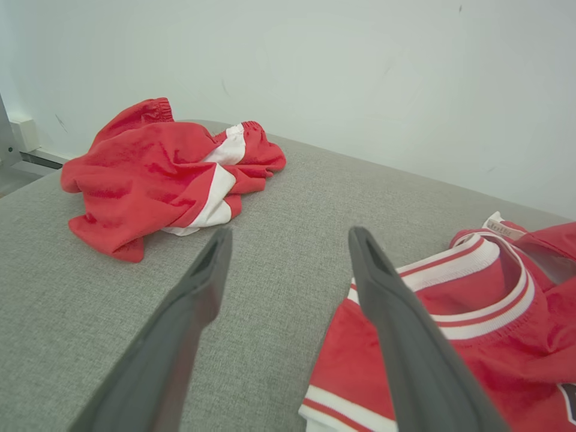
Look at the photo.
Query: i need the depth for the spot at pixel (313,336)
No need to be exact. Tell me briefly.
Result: 7 inches from the camera.
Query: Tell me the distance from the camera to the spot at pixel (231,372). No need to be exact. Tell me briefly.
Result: Approximately 7 inches.
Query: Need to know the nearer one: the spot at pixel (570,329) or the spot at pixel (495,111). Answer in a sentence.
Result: The spot at pixel (570,329) sits closer.
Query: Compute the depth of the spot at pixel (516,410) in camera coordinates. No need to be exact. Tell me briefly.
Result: Roughly 6 inches from the viewpoint.
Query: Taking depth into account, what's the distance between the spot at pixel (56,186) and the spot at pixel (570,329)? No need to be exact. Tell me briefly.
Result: About 18 inches apart.
